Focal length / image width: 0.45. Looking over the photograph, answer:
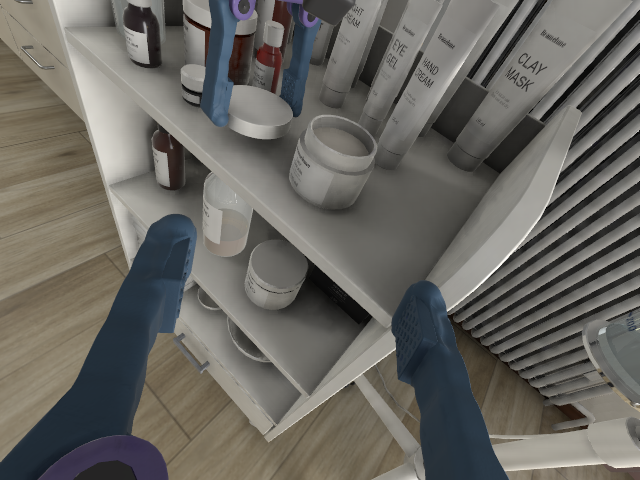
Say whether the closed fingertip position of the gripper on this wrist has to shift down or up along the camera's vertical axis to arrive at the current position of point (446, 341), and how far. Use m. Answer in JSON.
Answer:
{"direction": "down", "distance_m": 0.021}

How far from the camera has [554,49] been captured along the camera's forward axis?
12.33 inches

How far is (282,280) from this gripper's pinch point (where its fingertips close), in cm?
29.1

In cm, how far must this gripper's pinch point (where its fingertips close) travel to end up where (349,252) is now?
12.7

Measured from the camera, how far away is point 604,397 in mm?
923

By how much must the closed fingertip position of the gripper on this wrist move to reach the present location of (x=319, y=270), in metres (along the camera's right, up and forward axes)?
(0.007, -0.033, 0.355)

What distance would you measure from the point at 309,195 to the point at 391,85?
0.605ft

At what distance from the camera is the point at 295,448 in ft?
2.407

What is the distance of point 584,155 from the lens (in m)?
0.645

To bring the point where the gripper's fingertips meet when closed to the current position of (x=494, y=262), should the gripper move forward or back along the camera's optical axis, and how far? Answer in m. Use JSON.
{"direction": "forward", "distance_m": 0.033}

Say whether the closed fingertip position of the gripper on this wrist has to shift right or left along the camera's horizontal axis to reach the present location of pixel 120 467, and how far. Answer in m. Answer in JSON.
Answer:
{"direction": "left", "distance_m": 0.023}

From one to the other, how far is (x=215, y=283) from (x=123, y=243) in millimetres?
316

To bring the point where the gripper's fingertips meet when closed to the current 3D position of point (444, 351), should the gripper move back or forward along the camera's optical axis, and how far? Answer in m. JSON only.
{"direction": "back", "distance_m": 0.033}

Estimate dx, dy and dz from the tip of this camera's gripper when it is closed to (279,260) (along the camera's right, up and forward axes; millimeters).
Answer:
(-51, -14, 305)

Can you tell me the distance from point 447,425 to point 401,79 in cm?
35.7

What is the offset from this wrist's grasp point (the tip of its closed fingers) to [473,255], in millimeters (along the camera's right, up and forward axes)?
(95, 8, 37)

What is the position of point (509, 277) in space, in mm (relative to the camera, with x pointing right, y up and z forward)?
(523, -104, 830)

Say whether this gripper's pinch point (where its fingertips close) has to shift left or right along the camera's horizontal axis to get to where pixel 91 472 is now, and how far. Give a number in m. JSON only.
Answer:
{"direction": "left", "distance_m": 0.026}

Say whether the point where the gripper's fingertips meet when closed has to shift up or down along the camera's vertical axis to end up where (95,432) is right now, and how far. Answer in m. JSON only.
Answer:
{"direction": "down", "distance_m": 0.016}

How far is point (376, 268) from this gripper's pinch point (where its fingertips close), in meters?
0.133
